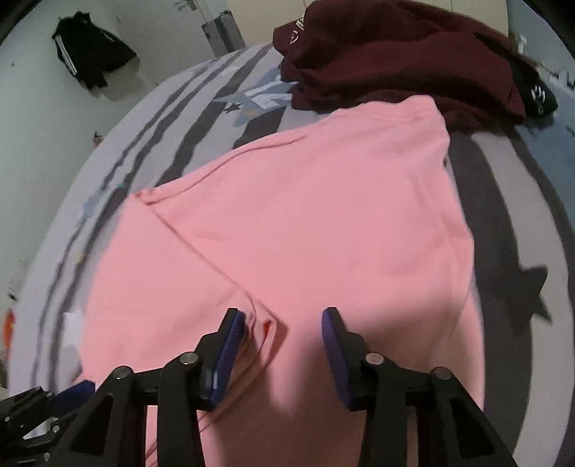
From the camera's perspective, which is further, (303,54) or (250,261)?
(303,54)

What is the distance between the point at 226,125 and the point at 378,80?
0.203 m

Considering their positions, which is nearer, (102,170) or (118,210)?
(118,210)

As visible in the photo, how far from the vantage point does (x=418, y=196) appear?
139 millimetres

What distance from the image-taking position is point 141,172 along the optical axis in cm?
29.5

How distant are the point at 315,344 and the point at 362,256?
2.23 inches

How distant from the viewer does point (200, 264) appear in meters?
0.153

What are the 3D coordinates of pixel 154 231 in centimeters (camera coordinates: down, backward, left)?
(-0.4, -18.3, 11.7)

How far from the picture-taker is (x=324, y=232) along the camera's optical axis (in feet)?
0.482

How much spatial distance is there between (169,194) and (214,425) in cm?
20.9

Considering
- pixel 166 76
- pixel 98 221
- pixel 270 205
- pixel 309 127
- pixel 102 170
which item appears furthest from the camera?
pixel 166 76

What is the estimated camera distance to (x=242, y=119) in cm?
28.6

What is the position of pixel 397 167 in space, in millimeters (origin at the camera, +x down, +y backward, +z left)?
(-50, -156, -81)

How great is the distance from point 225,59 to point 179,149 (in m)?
0.573

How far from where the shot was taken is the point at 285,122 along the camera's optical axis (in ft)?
0.834

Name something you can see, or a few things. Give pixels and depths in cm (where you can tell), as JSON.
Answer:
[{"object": "sleeve cuff", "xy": [263, 324], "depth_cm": 11.8}, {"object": "black jacket", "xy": [88, 62]}]

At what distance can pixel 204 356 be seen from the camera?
0.242ft

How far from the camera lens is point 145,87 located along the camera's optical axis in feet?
5.938
